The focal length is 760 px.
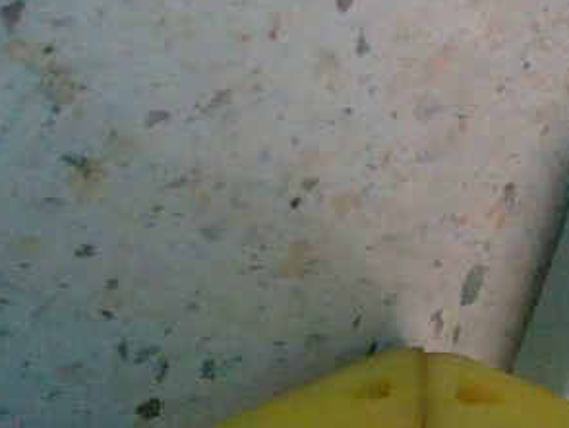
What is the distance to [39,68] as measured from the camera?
0.217 feet

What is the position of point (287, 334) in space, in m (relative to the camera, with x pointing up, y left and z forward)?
(-0.013, -0.001, 0.086)

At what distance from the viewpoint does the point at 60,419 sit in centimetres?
7.8

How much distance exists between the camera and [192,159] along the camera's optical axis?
0.245ft

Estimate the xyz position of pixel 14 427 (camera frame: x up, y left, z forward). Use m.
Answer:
(-0.019, 0.024, 0.076)

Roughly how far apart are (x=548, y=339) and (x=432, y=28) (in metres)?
0.045

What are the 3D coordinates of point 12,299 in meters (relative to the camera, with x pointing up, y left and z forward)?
(-0.007, 0.023, 0.072)

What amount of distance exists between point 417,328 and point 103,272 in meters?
0.040

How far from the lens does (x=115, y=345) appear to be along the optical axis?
7.8cm

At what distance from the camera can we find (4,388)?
2.93 inches

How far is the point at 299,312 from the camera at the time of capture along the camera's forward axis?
86mm

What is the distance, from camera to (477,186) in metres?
0.092

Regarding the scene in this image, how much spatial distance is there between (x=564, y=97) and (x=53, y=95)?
6.2 cm

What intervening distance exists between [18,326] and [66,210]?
11 mm

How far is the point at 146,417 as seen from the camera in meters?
0.082

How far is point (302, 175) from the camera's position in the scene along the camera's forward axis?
0.264ft

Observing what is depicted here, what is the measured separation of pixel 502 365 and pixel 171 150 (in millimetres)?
58
